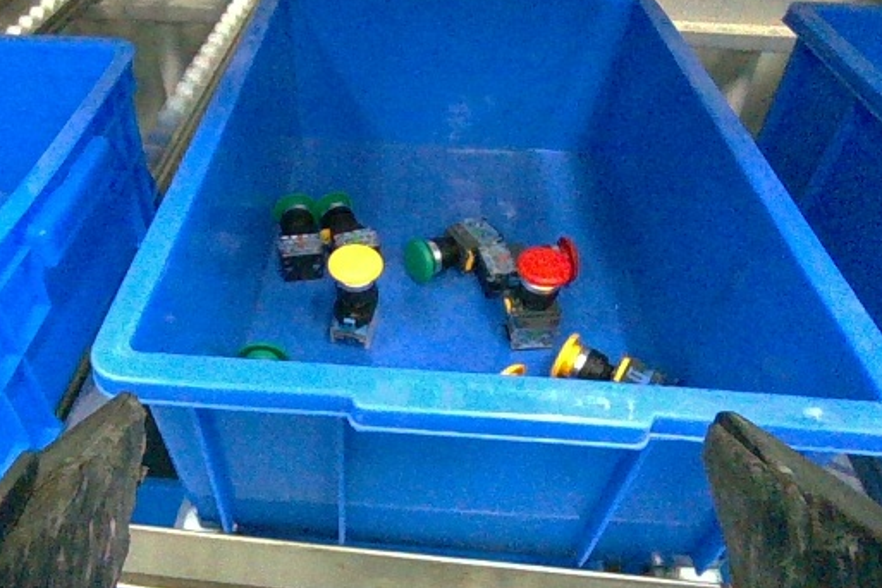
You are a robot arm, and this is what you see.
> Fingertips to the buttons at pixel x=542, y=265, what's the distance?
442mm, roughly.
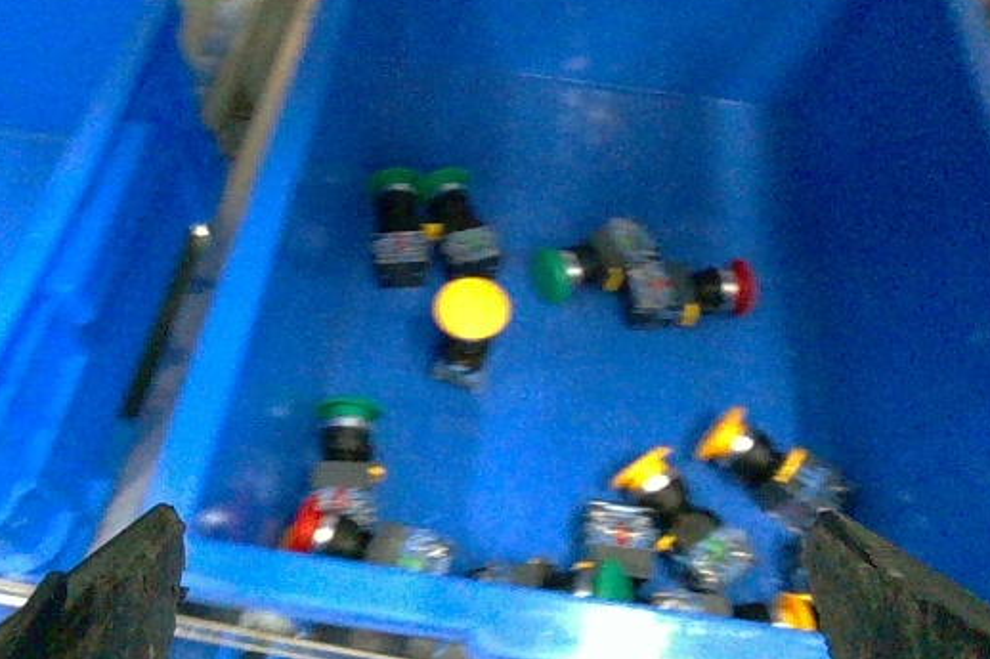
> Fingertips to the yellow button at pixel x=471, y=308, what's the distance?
338mm, roughly.
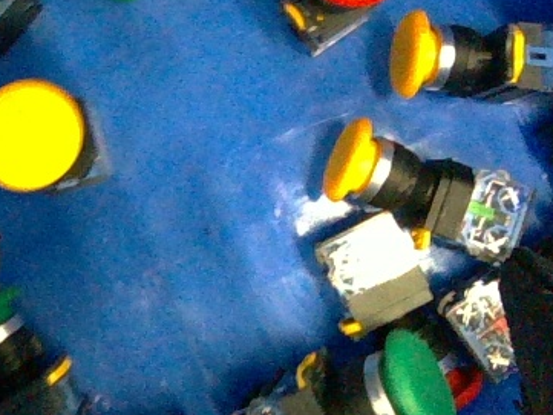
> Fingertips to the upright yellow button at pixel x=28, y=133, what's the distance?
122mm, roughly.
